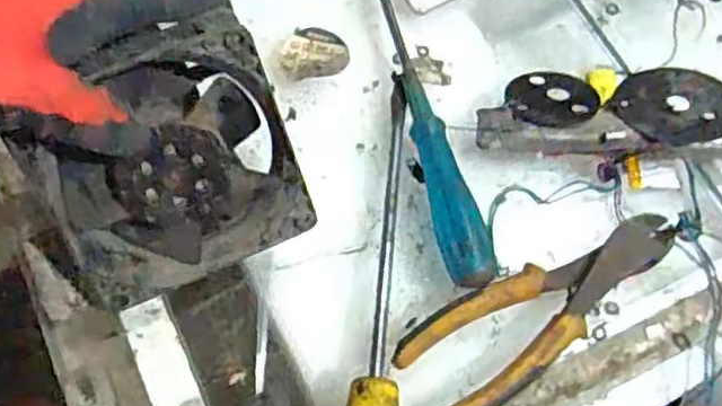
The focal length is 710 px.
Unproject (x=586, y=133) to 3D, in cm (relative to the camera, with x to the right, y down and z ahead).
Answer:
(13.0, -4.0, 41.0)

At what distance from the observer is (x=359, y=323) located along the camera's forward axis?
0.398m

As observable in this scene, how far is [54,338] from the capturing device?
395 mm

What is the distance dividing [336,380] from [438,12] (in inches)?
9.85

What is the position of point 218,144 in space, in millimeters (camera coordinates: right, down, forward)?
(-72, -29, 364)

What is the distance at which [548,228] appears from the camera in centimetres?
41.3

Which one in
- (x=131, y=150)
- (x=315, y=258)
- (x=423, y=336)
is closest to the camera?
(x=131, y=150)

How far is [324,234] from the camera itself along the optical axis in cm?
41.9

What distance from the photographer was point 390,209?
1.381ft

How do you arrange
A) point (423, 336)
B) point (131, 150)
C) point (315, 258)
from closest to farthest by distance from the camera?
point (131, 150) → point (423, 336) → point (315, 258)

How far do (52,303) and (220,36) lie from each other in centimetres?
18.2

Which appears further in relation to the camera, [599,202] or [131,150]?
[599,202]

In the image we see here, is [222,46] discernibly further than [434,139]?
No

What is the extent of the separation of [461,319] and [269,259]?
0.115 metres

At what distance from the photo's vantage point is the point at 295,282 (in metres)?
0.407

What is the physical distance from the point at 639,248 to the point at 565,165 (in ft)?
0.213

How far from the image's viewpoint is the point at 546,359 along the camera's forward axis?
1.213ft

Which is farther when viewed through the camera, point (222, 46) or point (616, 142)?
point (616, 142)

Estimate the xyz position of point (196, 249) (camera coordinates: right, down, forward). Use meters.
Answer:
(-0.088, 0.025, 0.388)

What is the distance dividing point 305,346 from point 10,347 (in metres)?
0.482

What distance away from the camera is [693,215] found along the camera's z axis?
1.328 feet

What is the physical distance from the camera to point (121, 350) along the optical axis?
0.391 meters
